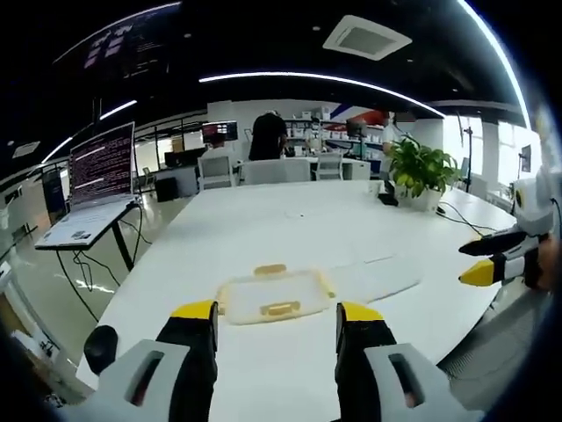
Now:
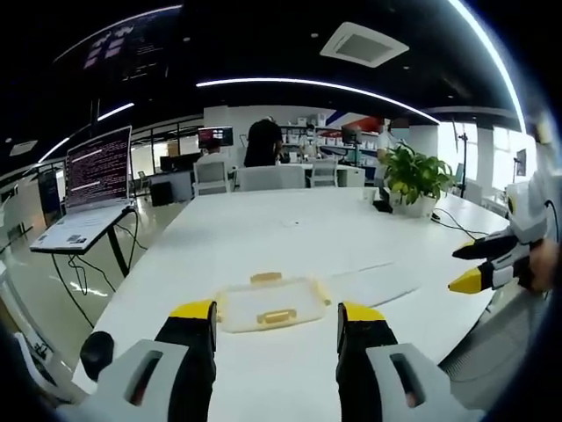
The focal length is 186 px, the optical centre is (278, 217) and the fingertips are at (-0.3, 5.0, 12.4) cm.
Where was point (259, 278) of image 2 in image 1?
[263, 270]
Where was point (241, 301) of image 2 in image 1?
[245, 293]
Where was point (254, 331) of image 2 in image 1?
[257, 323]
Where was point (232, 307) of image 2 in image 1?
[235, 298]
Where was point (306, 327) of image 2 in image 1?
[309, 319]
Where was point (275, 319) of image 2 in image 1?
[278, 311]
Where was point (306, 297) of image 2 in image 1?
[309, 289]
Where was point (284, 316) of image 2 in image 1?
[288, 308]
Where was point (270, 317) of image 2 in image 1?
[274, 309]
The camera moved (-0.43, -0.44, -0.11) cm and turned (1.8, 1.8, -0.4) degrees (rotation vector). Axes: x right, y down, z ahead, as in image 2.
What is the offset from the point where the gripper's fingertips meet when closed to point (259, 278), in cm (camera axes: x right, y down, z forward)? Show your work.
Match in image 1: (263, 270)
Lens distortion: small
Without the rotation = (263, 270) rotated by (-1.8, -1.8, 0.4) degrees = (257, 276)
Parallax in x = 257 - 259 = -2 px, too small to triangulate
Estimated depth ≈ 33.4 cm
Right of the camera ≈ -3.5 cm
Down from the camera ≈ 11.3 cm
From the fingertips = (right, down, depth) - fingertips = (-3.5, 11.3, 33.4) - (-0.3, 5.0, 12.4) = (-3.2, 6.3, 21.0) cm
Is that point where the fingertips would close? no
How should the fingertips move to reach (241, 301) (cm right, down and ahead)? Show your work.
Match in image 1: (245, 293)
Lens distortion: small
Without the rotation = (245, 293) rotated by (-1.8, -1.8, 0.4) degrees = (238, 300)
Parallax in x = 238 - 241 = -3 px, too small to triangulate
Estimated depth ≈ 30.9 cm
Right of the camera ≈ -6.6 cm
Down from the camera ≈ 15.2 cm
From the fingertips = (right, down, depth) - fingertips = (-6.6, 15.2, 30.9) - (-0.3, 5.0, 12.4) = (-6.3, 10.2, 18.5) cm
Is that point where the fingertips would close? no
